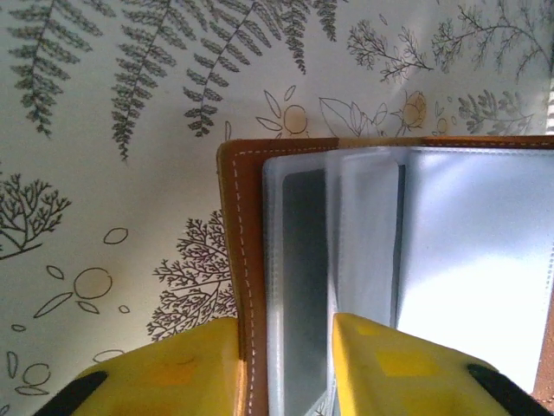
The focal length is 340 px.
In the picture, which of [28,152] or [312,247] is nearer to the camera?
[28,152]

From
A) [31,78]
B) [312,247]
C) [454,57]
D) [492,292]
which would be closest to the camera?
[31,78]

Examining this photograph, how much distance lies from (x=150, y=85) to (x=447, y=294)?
13.3 cm

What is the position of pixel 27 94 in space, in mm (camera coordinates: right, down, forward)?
(-57, -26, 76)

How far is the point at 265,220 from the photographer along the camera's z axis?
0.093 metres

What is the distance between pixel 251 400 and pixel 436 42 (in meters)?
0.174

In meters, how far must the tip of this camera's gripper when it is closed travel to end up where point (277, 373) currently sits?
0.018

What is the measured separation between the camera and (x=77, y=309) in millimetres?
89

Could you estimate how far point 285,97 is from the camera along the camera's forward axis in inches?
4.59

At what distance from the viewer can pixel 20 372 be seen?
0.274 ft

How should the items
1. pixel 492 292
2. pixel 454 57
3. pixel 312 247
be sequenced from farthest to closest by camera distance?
pixel 454 57, pixel 492 292, pixel 312 247

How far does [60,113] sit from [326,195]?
0.245 feet

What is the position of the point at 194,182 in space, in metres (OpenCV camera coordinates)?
(-0.026, -0.008, 0.102)

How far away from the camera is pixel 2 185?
0.248ft

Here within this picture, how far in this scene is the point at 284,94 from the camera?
0.116m

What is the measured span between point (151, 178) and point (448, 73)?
15.8 centimetres

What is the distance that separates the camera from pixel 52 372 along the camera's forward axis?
0.287 ft

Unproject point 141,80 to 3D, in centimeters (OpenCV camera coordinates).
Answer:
(-3.7, -3.4, 8.9)

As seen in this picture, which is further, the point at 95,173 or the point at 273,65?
the point at 273,65

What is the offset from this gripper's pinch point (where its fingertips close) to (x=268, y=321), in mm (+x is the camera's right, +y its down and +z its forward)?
(-5, -1, 6)

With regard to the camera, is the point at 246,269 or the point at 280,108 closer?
the point at 246,269

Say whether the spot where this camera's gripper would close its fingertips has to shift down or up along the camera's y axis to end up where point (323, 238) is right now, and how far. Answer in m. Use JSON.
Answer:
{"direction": "up", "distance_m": 0.025}

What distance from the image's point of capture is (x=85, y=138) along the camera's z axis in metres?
0.084

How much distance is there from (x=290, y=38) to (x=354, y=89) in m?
0.035

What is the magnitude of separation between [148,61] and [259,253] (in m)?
0.060

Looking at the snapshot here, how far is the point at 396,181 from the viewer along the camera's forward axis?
0.445ft

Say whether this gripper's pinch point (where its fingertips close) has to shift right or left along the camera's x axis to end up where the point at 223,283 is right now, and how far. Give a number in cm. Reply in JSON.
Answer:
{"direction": "left", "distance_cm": 2.1}
